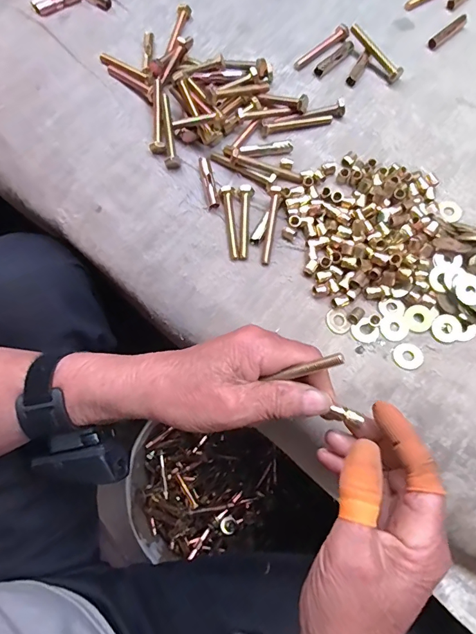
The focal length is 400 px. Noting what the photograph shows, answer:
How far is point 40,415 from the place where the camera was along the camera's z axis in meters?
0.265

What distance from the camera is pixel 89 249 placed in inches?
13.74

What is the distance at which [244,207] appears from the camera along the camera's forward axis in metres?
0.348

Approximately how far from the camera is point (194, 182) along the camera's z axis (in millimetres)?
355

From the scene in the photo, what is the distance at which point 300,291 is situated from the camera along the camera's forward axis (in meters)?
0.323

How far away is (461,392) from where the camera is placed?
0.297 metres

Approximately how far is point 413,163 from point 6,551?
0.488 metres

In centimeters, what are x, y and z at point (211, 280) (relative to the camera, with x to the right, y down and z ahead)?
(-2.2, -3.0, 33.3)

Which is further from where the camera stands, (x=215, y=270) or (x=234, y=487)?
(x=234, y=487)

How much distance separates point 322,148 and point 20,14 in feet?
1.149

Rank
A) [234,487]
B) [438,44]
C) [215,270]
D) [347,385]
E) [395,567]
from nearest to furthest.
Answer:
[395,567]
[347,385]
[215,270]
[438,44]
[234,487]

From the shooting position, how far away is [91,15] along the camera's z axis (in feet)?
1.389

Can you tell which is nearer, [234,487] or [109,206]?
[109,206]

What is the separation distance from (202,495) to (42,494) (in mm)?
250

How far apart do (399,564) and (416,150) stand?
12.95 inches

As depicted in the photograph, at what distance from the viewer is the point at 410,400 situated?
297 millimetres

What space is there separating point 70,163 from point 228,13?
245mm

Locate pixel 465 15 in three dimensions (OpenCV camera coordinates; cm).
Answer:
(22.8, -30.2, 40.1)

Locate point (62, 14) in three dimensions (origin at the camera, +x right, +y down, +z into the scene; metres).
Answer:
(-0.186, -0.320, 0.422)

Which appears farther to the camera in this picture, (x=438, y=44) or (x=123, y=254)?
(x=438, y=44)

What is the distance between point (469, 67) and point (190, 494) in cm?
59.9

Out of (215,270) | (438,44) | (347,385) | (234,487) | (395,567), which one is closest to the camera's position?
(395,567)

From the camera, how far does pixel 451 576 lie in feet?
0.993
